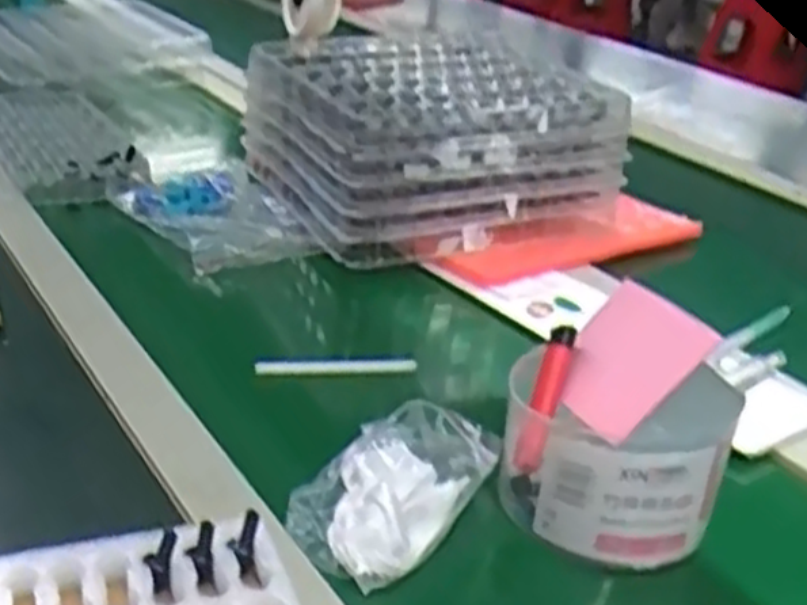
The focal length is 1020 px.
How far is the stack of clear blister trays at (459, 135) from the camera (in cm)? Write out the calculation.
Endpoints: (245, 145), (629, 133)
Actual span ≈ 34.5 cm
Span in the image = √((629 − 245)² + (145 − 133)²) = 384 px
Depth = focal length × actual span / span in the image = 1020 × 34.5 / 384 = 91.6 cm
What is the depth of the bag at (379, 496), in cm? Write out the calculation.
Endpoints: (315, 564), (469, 420)
Actual span ≈ 11.3 cm
Span in the image = √((469 − 315)² + (564 − 420)²) = 211 px
Depth = focal length × actual span / span in the image = 1020 × 11.3 / 211 = 54.6 cm
